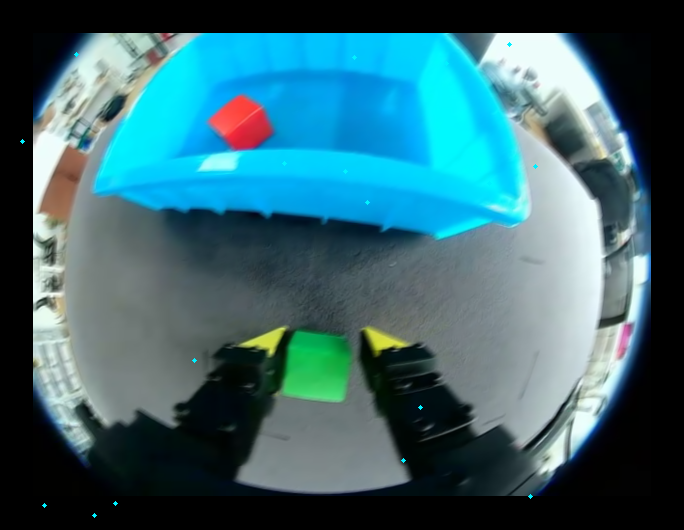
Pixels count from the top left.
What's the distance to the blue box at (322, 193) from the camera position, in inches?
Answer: 3.0 in
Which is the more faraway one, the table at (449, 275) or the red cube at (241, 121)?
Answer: the table
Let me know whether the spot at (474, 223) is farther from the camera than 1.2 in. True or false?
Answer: true
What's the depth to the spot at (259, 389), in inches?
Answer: 2.3 in
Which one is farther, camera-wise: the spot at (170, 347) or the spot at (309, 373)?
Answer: the spot at (170, 347)
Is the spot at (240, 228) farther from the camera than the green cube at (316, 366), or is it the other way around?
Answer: the spot at (240, 228)
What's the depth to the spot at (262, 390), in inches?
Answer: 2.4 in
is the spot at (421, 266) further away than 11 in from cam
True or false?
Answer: false
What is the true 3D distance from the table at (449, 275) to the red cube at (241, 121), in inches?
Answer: 6.4 in
